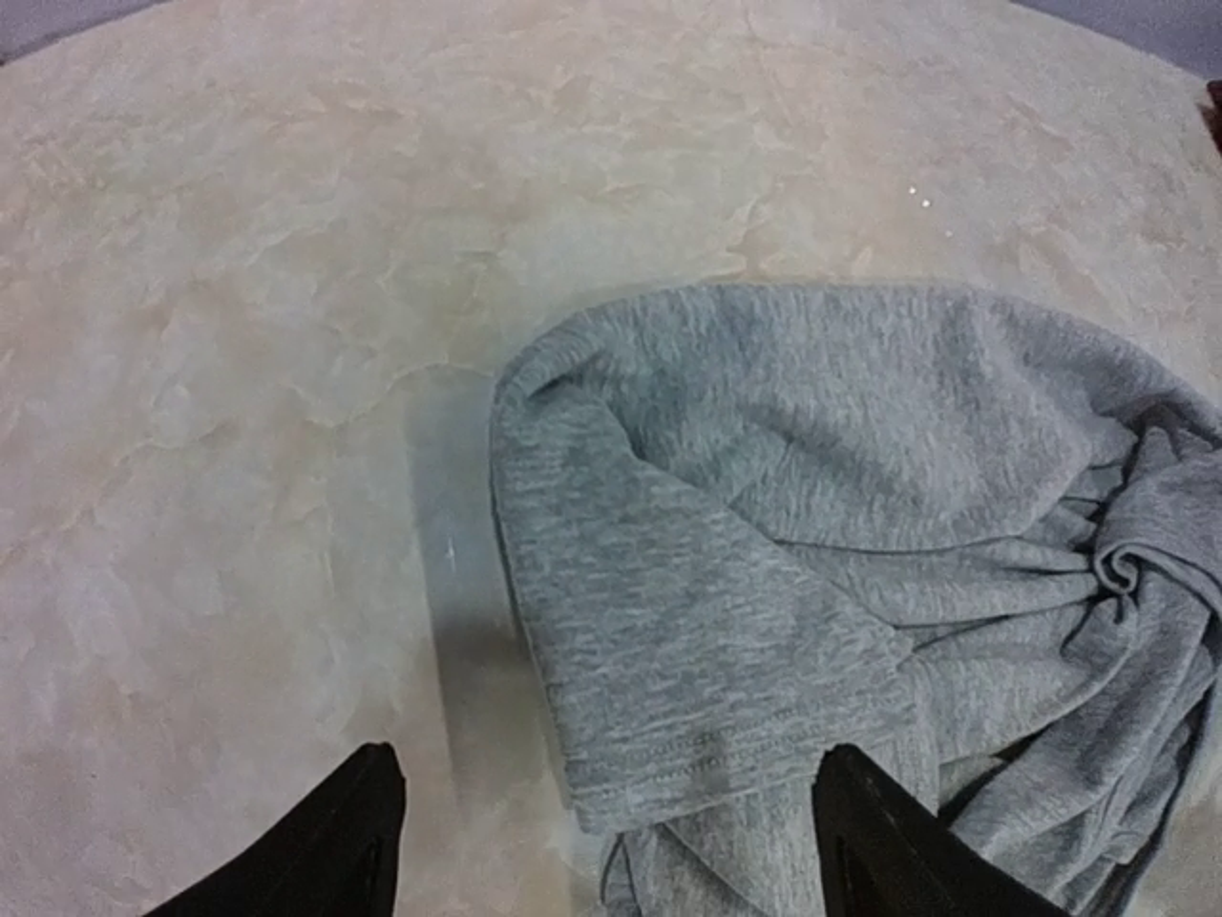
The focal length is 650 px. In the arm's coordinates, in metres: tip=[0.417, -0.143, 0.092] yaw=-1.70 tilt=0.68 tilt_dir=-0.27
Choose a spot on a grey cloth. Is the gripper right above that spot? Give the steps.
Grey cloth: pixel (905, 524)
Where the gripper would land: (581, 725)
Gap right in the image ≈ 0.111 m
Gap up in the image ≈ 0.054 m
Image right, in the arm's axes = (cos(yaw), sin(yaw)) = (cos(-1.70), sin(-1.70)) = (-0.129, -0.992)
Image up, in the arm's axes = (-sin(yaw), cos(yaw)) = (0.992, -0.129)
Move = gap right * image right + gap up * image up = 0.111 * (-0.129, -0.992) + 0.054 * (0.992, -0.129) = (0.039, -0.117) m
Target = tip + move = (0.417, -0.143) + (0.039, -0.117) = (0.456, -0.260) m
Length of the move = sqrt(0.039^2 + (-0.117)^2) = 0.123 m
Lined up (within 0.02 m)? 0.123 >= 0.02, so no
